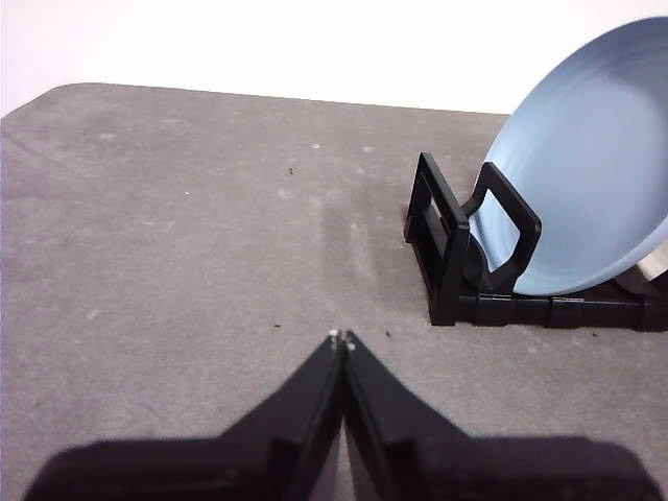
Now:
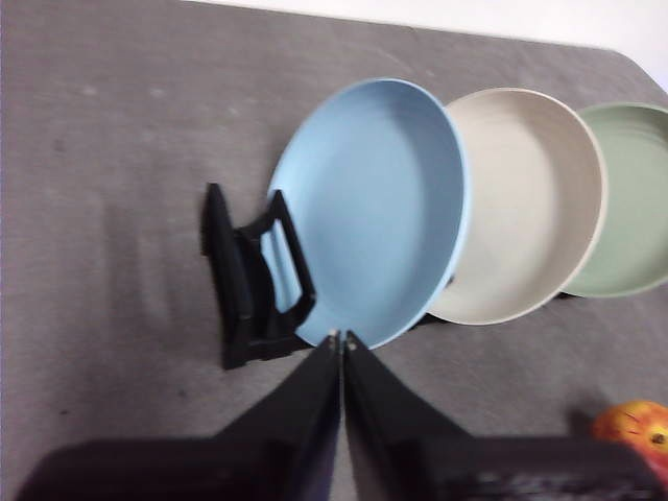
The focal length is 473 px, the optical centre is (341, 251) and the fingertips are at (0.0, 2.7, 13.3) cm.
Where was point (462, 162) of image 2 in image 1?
out of view
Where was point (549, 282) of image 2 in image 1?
out of view
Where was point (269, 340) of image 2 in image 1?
[482, 297]
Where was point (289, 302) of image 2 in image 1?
[504, 259]
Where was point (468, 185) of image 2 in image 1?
out of view
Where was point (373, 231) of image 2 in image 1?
[602, 182]
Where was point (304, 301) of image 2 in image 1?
[524, 240]
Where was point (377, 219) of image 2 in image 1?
[606, 170]
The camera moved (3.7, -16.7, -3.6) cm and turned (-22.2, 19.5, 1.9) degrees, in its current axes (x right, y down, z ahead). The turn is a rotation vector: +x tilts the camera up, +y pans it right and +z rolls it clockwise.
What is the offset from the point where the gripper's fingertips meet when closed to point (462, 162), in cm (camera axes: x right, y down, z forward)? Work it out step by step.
Same point in image 1: out of view, so can't triangulate
Depth by eye ≈ 30.6 cm
Right of the camera = (x − centre x) × depth / focal length = (462 − 341) × 30.6 / 473 = 7.8 cm
Down from the camera = (y − centre y) × depth / focal length = (162 − 251) × 30.6 / 473 = -5.8 cm
Offset = (right, down, depth) − fingertips = (7.8, -5.8, 30.6) − (0.0, 2.7, 13.3) = (7.8, -8.5, 17.3) cm
Would the fingertips close on that exact spot? no
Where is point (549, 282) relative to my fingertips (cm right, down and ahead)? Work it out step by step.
Same point in image 1: out of view, so can't triangulate
Depth by eye ≈ 35.2 cm
Right of the camera = (x − centre x) × depth / focal length = (549 − 341) × 35.2 / 473 = 15.5 cm
Down from the camera = (y − centre y) × depth / focal length = (282 − 251) × 35.2 / 473 = 2.3 cm
Offset = (right, down, depth) − fingertips = (15.5, 2.3, 35.2) − (0.0, 2.7, 13.3) = (15.5, -0.4, 21.9) cm
Would the fingertips close on that exact spot? no
